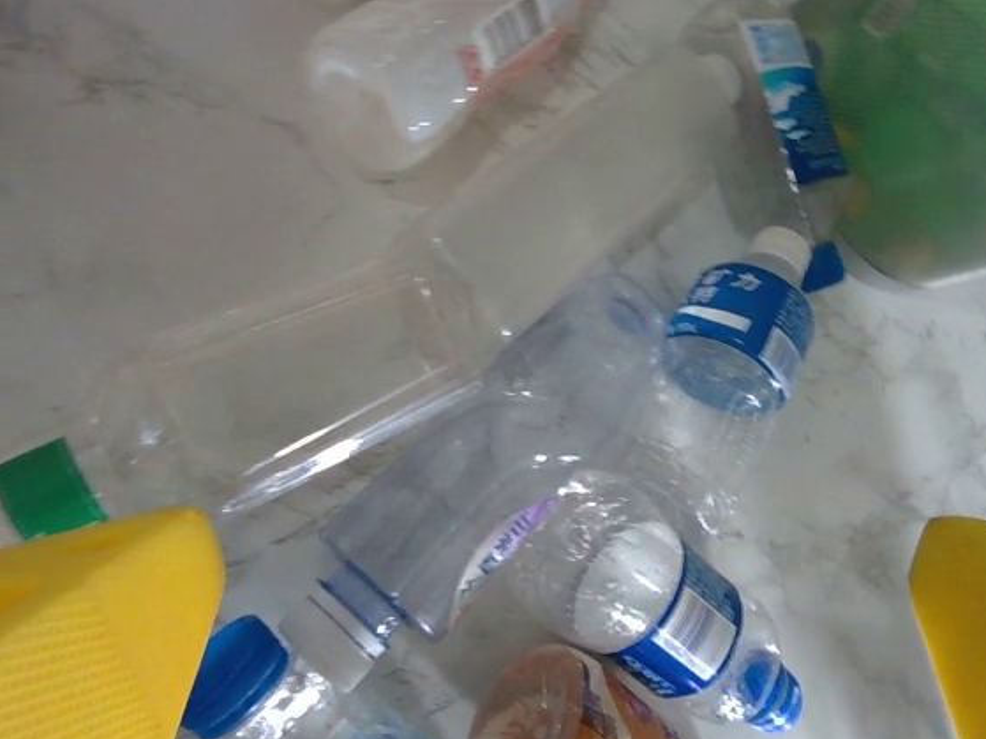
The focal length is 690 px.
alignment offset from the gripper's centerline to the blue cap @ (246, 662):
left by 9.3 cm; down by 10.9 cm
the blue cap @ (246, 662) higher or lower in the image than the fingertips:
lower
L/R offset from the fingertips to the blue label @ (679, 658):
right by 4.3 cm
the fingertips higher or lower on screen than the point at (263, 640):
higher
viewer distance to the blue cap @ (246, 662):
20.0 cm
